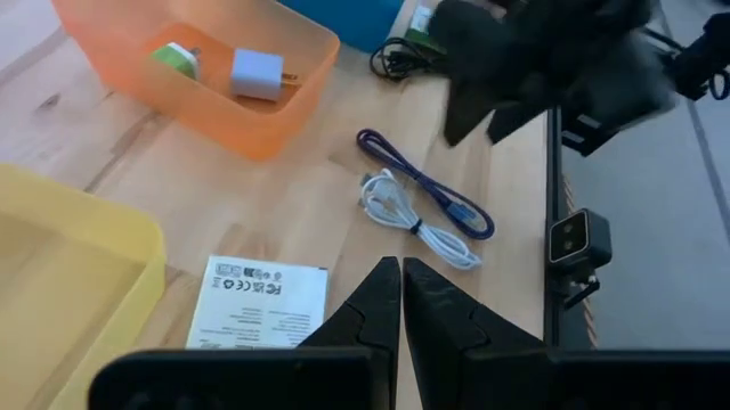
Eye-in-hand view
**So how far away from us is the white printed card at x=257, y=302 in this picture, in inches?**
Depth: 9.7 inches.

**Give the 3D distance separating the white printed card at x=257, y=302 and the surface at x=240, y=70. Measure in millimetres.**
That's roughly 203 millimetres.

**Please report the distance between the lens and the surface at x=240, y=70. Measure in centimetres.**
I'd say 32.3 centimetres.

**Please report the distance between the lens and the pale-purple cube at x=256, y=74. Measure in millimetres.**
Its depth is about 326 millimetres.

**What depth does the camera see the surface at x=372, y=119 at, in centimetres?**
Somewhere near 38.1 centimetres.

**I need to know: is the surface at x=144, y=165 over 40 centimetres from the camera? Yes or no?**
No

